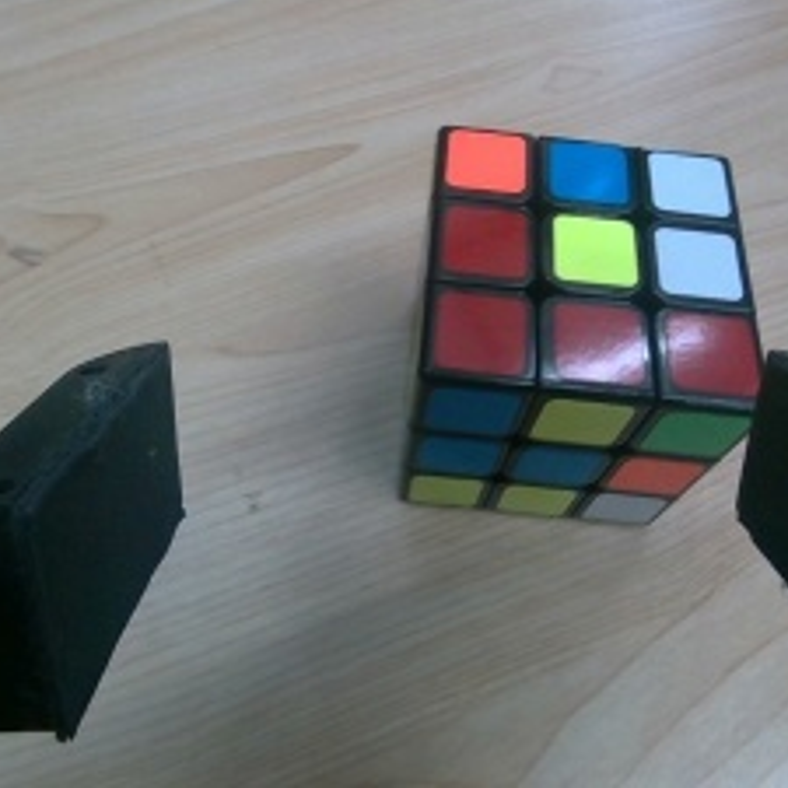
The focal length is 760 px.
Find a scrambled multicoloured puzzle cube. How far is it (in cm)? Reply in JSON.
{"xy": [590, 362], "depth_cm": 12.1}
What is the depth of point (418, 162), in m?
0.216
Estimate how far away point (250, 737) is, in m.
0.143
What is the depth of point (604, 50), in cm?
24.4
